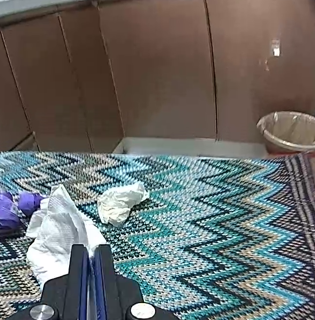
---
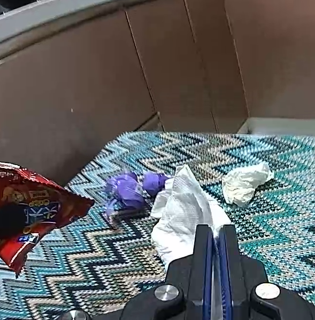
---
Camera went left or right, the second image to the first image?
right
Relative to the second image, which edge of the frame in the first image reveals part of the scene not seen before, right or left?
right
